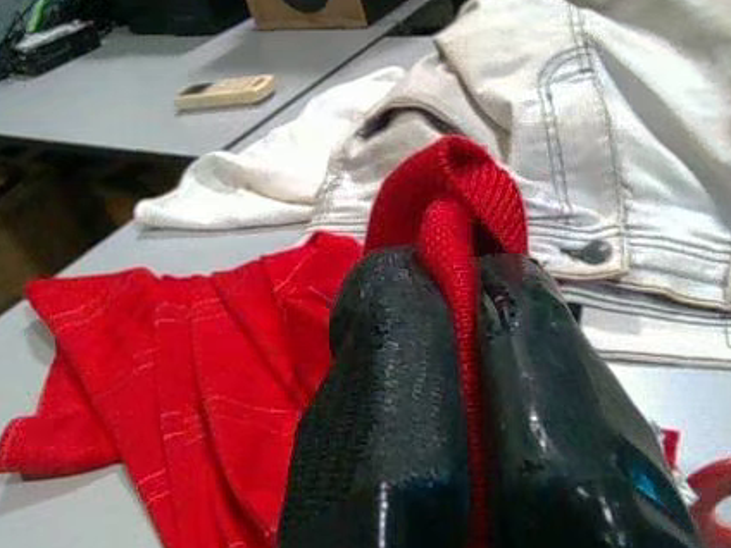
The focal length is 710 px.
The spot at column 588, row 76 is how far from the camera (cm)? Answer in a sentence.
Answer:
Seen from the camera, the spot at column 588, row 76 lies at a depth of 43.1 centimetres.
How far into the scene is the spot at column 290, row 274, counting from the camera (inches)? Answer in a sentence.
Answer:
The spot at column 290, row 274 lies at roughly 16.6 inches from the camera.
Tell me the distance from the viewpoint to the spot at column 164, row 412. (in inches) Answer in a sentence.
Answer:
Relative to the camera, the spot at column 164, row 412 sits at a depth of 15.3 inches.
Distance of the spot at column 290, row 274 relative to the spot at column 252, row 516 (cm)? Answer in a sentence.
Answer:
Measured in 3D, the distance from the spot at column 252, row 516 to the spot at column 290, row 274 is 15.1 centimetres.
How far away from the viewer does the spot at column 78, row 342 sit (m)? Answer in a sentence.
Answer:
The range from the camera to the spot at column 78, row 342 is 0.461 metres.
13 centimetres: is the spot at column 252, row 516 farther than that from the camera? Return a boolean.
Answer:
true
